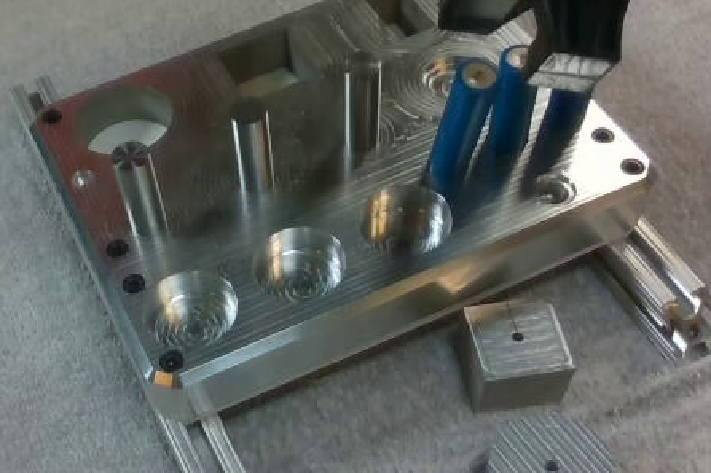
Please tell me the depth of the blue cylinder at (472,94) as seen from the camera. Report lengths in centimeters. The camera is separated from the blue cylinder at (472,94) by 40 cm.
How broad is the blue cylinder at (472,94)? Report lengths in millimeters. To grasp the blue cylinder at (472,94), the gripper must open about 17 mm.
